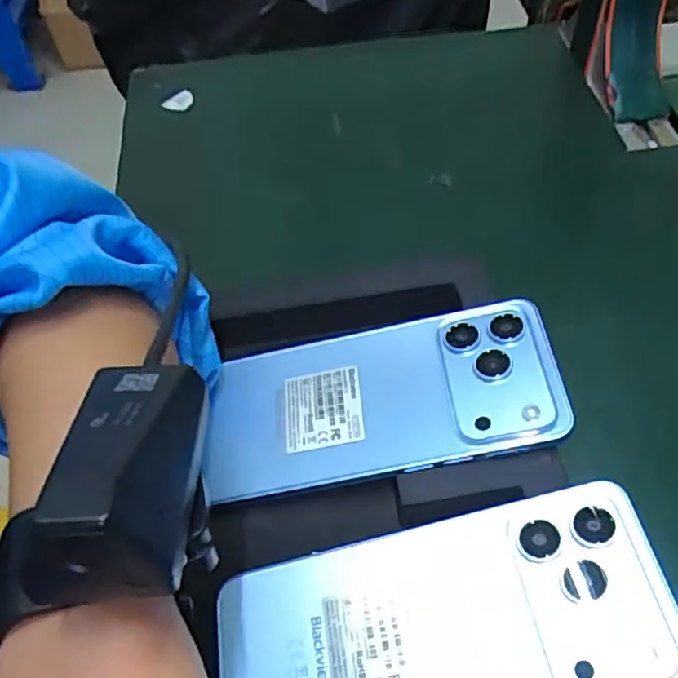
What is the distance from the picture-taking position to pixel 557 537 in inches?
8.45

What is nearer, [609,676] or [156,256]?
[609,676]

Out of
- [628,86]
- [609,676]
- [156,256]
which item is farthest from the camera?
[628,86]

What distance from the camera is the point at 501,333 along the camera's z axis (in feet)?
0.909

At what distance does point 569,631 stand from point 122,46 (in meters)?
0.711

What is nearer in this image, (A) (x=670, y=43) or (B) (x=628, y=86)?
(B) (x=628, y=86)

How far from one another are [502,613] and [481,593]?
0.010m

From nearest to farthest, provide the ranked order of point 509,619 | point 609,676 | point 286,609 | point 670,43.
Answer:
point 609,676 < point 509,619 < point 286,609 < point 670,43

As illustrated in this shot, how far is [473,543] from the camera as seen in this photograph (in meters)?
0.225

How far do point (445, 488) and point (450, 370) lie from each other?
5.6 cm

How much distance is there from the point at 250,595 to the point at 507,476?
11.4cm

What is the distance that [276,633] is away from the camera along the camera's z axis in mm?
222

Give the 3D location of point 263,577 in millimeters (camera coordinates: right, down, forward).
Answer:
(-29, 95, 237)

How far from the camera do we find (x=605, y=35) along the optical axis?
0.457 meters

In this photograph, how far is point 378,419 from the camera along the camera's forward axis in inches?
10.65

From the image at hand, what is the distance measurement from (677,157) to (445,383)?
0.275 meters

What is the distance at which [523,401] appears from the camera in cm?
25.4

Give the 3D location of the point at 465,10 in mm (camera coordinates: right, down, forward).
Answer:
(136, -343, 679)

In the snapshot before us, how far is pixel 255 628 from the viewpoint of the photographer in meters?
0.224

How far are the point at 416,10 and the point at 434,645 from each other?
0.646 m

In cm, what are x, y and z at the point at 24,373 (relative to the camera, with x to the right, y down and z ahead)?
(-10.9, 1.3, 22.4)

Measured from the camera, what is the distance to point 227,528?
0.265 m

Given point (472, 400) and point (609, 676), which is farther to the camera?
point (472, 400)
